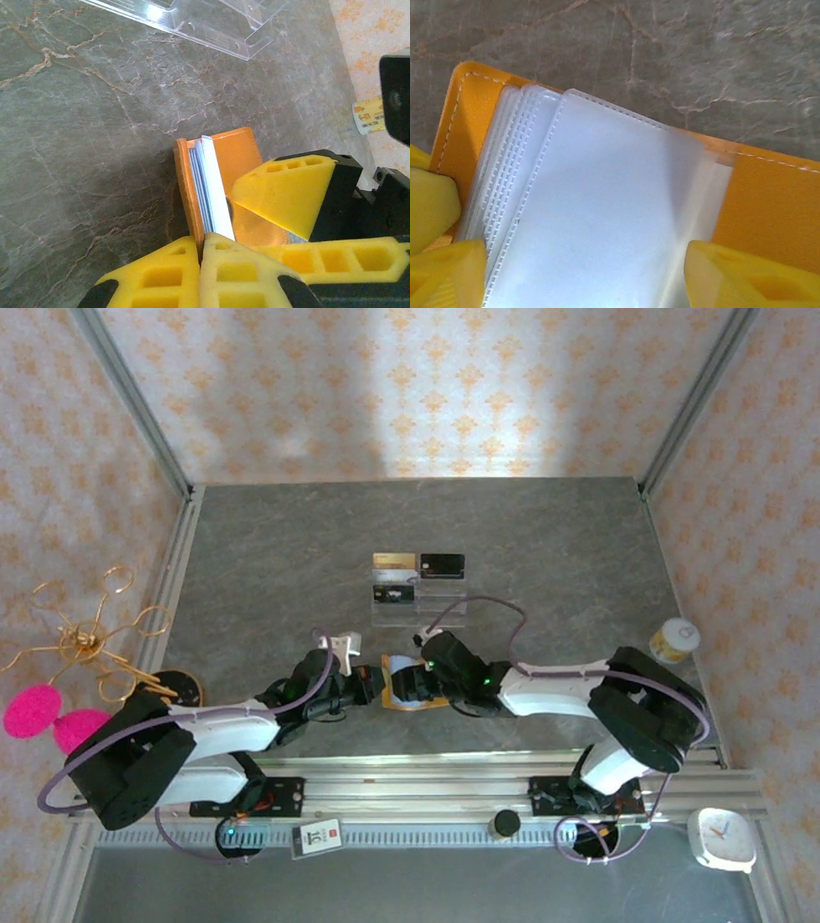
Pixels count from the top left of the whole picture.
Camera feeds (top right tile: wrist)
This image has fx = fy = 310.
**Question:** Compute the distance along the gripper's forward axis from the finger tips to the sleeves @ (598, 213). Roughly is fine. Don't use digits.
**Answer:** Eight millimetres.

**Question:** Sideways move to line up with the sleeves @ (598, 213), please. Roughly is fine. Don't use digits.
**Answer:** Right by four millimetres.

